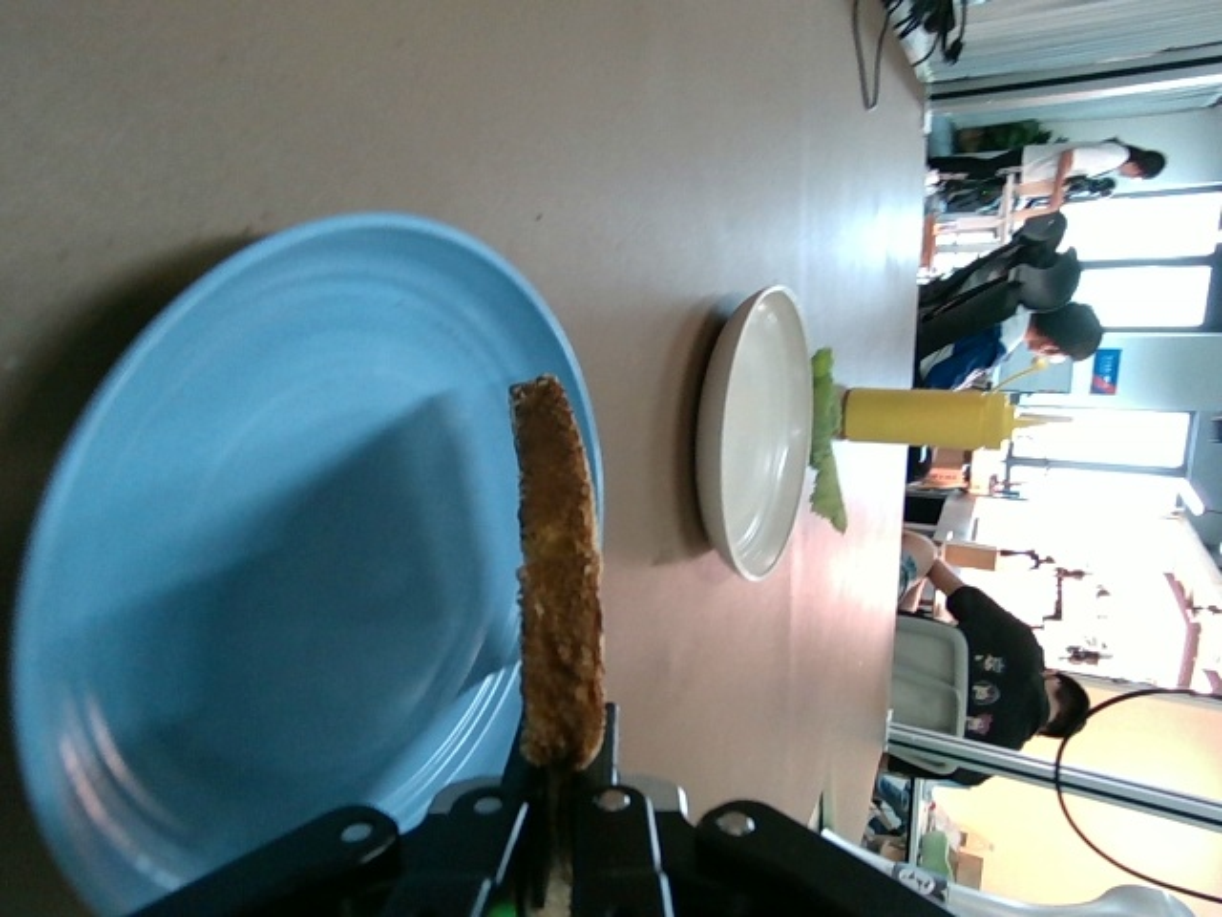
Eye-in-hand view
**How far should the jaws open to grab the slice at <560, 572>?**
1.4 centimeters

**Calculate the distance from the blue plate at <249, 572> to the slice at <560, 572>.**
10.3 centimeters

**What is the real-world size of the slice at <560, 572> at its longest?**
7.4 centimeters

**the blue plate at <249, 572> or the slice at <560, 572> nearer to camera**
the slice

